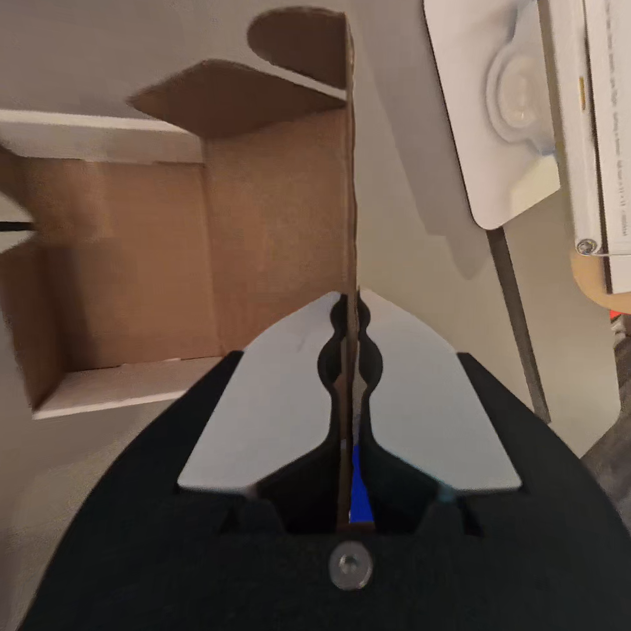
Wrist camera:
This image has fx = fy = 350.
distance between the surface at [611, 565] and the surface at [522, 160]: 404 mm
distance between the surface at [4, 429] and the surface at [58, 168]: 175 mm
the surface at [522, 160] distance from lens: 350 mm
